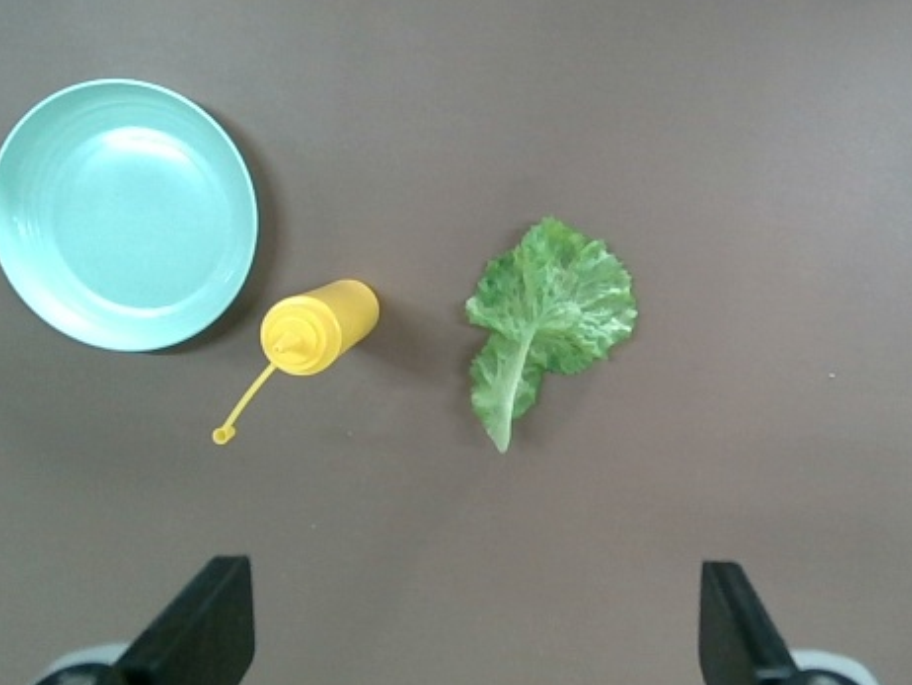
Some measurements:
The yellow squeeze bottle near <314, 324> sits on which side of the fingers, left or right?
left
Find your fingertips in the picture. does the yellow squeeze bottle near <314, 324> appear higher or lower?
higher
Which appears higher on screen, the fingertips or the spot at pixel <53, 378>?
the spot at pixel <53, 378>
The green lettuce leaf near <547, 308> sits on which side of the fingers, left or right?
right
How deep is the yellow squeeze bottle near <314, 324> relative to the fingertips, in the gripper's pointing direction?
approximately 286 millimeters
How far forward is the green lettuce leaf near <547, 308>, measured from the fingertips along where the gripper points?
approximately 410 millimeters
